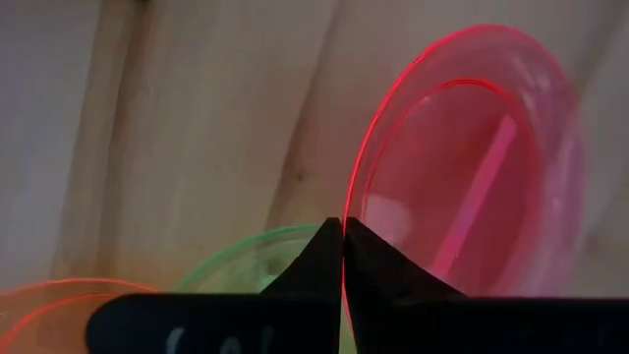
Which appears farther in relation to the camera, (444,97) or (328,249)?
(444,97)

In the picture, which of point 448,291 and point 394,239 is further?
point 394,239

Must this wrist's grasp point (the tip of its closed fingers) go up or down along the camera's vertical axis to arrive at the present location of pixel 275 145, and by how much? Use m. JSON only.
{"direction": "up", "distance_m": 0.036}

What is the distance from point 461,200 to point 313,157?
0.267 ft

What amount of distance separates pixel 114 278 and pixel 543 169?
0.762 ft

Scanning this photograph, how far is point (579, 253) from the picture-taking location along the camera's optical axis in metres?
0.19

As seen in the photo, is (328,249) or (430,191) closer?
(328,249)

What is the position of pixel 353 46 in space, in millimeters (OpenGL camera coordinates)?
(17, 62, -146)

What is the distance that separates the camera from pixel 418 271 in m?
0.07

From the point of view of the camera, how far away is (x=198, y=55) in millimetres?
140

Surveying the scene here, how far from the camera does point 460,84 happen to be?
0.15 metres

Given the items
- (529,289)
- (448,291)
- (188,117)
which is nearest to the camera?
(448,291)

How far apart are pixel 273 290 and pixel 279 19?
12.2cm

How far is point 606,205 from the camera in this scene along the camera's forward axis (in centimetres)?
18.4

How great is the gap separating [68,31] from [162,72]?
3.9 cm

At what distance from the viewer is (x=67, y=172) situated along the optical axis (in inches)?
5.68

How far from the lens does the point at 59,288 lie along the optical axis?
0.16 metres

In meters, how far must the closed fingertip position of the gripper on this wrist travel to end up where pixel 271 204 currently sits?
0.06

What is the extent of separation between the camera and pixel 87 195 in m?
0.15

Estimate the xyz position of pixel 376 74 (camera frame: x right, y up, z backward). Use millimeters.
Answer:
(29, 50, -151)

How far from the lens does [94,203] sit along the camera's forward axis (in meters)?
0.15

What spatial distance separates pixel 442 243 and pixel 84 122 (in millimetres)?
184

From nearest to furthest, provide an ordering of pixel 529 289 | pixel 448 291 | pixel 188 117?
pixel 448 291, pixel 188 117, pixel 529 289

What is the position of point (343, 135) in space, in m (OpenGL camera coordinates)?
(0.013, 0.022, -0.155)

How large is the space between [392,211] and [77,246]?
156 mm

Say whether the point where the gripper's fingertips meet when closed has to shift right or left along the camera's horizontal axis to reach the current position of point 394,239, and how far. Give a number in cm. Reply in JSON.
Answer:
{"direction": "right", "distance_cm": 3.1}

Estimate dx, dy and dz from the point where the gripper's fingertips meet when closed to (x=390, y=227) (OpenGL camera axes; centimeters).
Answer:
(2.8, -0.6, -5.6)
